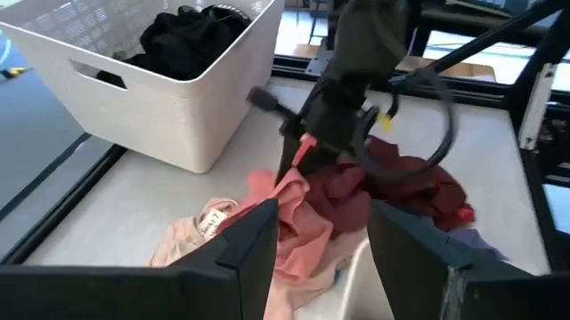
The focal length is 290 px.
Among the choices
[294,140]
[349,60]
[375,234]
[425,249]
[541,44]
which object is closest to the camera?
[425,249]

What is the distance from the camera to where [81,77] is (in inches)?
15.56

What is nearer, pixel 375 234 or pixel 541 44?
pixel 375 234

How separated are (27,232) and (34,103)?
236.2 centimetres

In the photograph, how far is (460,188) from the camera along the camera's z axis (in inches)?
16.15

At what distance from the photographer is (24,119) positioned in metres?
2.040

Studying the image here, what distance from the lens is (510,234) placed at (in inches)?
16.54

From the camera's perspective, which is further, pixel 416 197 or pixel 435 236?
pixel 416 197

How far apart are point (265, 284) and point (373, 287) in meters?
0.194

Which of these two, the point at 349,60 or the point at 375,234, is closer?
the point at 375,234

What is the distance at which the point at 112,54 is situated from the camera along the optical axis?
0.553 m

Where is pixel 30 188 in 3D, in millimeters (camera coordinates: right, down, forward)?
(-1481, 150, 1642)

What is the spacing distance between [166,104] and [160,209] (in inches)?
7.40

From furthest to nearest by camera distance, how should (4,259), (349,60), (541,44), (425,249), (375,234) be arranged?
(541,44) → (4,259) → (349,60) → (375,234) → (425,249)

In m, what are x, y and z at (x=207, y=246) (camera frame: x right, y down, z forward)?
(-0.019, 0.020, 0.068)

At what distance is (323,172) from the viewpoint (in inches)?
17.78

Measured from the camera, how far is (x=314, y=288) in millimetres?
357

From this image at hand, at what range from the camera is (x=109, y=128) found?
48.8cm

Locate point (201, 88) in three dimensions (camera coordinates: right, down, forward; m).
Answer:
(-0.106, -0.092, 0.355)

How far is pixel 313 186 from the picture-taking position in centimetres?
42.8

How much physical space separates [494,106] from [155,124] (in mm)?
655

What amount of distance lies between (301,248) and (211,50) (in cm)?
32.6

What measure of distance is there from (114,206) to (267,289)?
485 mm
